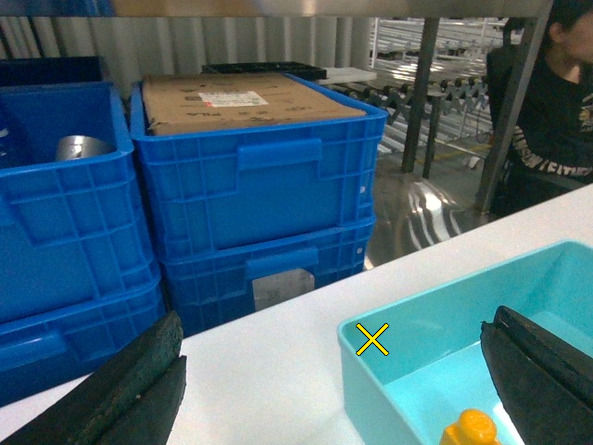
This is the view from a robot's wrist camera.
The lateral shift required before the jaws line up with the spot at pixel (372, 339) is 5.1 centimeters to the right.
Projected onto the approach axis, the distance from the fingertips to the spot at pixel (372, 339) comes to 16.1 centimeters.
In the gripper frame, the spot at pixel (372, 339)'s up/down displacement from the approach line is 17.9 centimeters down.
